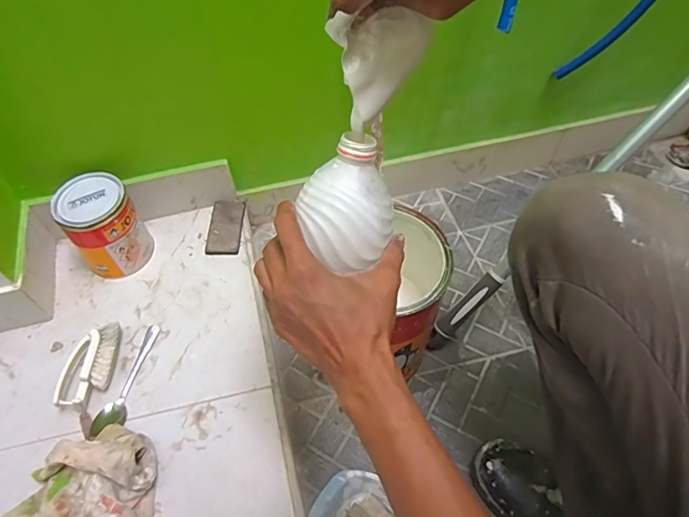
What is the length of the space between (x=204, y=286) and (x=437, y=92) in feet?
1.668

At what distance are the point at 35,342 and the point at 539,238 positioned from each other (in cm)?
69.8

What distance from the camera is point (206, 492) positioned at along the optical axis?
559 millimetres

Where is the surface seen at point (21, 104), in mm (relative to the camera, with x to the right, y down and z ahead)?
(-449, -214, 611)

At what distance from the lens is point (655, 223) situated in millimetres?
336

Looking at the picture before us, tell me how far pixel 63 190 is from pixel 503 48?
0.729 m

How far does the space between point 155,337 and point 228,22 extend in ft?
1.527

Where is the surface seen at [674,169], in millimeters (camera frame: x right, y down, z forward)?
(672, -183, 1017)

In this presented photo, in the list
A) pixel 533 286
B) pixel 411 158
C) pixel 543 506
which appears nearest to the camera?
pixel 533 286

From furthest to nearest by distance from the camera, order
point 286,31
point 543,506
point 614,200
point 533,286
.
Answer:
point 286,31 → point 543,506 → point 533,286 → point 614,200

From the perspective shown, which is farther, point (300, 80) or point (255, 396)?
point (300, 80)

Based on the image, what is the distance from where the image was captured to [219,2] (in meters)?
0.620

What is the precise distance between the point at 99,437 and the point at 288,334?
13.85 inches

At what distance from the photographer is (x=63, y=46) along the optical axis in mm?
601

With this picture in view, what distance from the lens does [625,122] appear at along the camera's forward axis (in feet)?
3.299

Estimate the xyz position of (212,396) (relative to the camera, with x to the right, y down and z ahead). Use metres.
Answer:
(-0.182, 0.190, 0.628)

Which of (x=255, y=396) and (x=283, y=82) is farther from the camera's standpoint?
(x=283, y=82)

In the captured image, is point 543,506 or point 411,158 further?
point 411,158

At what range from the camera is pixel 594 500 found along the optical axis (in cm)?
48.2

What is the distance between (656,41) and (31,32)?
0.944 meters

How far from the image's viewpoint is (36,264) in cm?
68.1

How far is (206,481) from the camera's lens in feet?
1.852

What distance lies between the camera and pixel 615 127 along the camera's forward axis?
3.324 ft
